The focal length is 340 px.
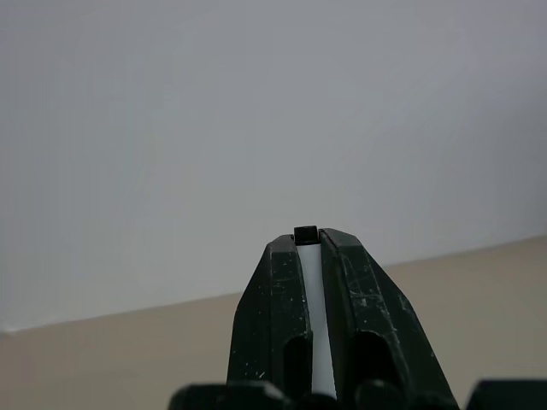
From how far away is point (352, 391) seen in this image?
0.211 ft

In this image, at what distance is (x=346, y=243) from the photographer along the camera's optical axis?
0.272 ft

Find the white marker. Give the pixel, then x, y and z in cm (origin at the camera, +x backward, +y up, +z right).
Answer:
(312, 282), at (-8.9, -2.0, 1.0)

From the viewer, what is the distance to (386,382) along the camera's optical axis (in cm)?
6.2

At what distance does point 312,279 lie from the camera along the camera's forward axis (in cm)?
8.9

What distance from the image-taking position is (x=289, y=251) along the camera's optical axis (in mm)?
79

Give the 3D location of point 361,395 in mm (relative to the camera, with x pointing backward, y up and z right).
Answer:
(-57, -32, 15)

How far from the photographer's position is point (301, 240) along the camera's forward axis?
9.5 cm

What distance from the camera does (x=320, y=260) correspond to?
0.09 m

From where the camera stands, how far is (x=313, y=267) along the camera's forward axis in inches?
3.57
